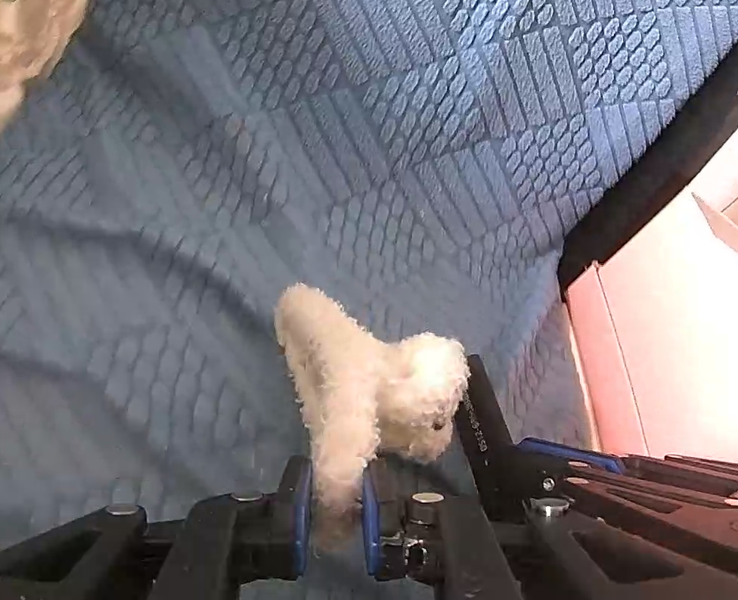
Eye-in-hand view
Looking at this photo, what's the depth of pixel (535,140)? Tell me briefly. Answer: 34.0 centimetres.
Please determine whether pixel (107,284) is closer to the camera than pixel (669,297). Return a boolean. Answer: True
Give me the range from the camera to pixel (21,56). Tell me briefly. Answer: The depth is 21.9 centimetres.
